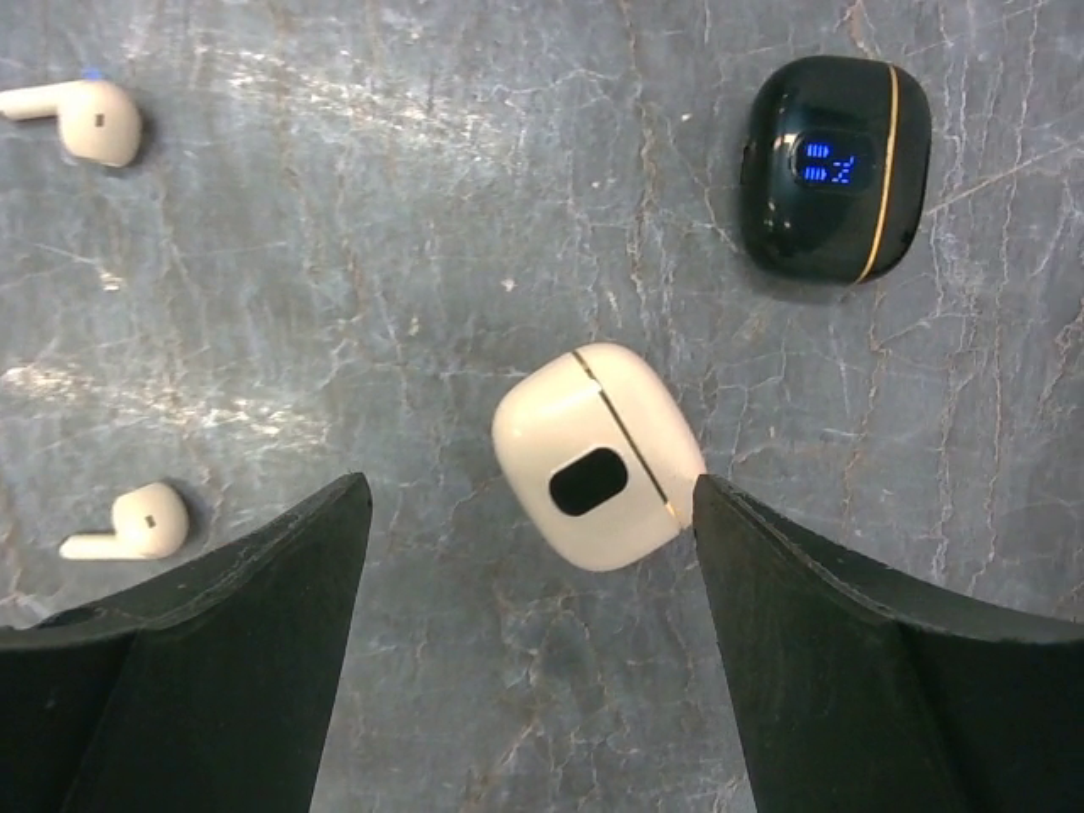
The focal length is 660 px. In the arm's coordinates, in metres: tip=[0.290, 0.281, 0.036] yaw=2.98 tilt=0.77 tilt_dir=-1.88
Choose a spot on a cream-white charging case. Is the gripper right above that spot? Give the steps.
Cream-white charging case: at (600, 458)
Spot straight below the gripper: (527, 494)
Error right in the image ≈ 0.017 m
Error up in the image ≈ 0.008 m
Image right, in the arm's axes = (cos(yaw), sin(yaw)) = (cos(2.98), sin(2.98)) = (-0.987, 0.161)
Image up, in the arm's axes = (-sin(yaw), cos(yaw)) = (-0.161, -0.987)
Move = error right · image right + error up · image up = 0.017 · (-0.987, 0.161) + 0.008 · (-0.161, -0.987) = (-0.018, -0.005) m
Target = tip + move = (0.290, 0.281) + (-0.018, -0.005) = (0.272, 0.276) m
Distance to move = √((-0.018)² + (-0.005)²) = 0.019 m
Lined up (within 0.02 m)? 0.019 < 0.02, so yes
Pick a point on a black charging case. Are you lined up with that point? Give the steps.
Black charging case: at (840, 131)
Spot straight below the gripper: (527, 494)
Error right in the image ≈ 0.074 m
Error up in the image ≈ 0.083 m
Image right, in the arm's axes = (cos(yaw), sin(yaw)) = (cos(2.98), sin(2.98)) = (-0.987, 0.161)
Image up, in the arm's axes = (-sin(yaw), cos(yaw)) = (-0.161, -0.987)
Move = error right · image right + error up · image up = 0.074 · (-0.987, 0.161) + 0.083 · (-0.161, -0.987) = (-0.086, -0.070) m
Target = tip + move = (0.290, 0.281) + (-0.086, -0.070) = (0.204, 0.211) m
Distance to move = √((-0.086)² + (-0.070)²) = 0.111 m
Lined up (within 0.02 m)? 0.111 ≥ 0.02, so no
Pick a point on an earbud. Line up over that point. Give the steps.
Earbud: at (99, 122)
Spot straight below the gripper: (527, 494)
Error right in the image ≈ -0.093 m
Error up in the image ≈ 0.084 m
Image right, in the arm's axes = (cos(yaw), sin(yaw)) = (cos(2.98), sin(2.98)) = (-0.987, 0.161)
Image up, in the arm's axes = (-sin(yaw), cos(yaw)) = (-0.161, -0.987)
Move = error right · image right + error up · image up = -0.093 · (-0.987, 0.161) + 0.084 · (-0.161, -0.987) = (0.078, -0.098) m
Target = tip + move = (0.290, 0.281) + (0.078, -0.098) = (0.368, 0.183) m
Distance to move = √(0.078² + (-0.098)²) = 0.125 m
Lined up before moving (within 0.02 m)? 0.125 ≥ 0.02, so no
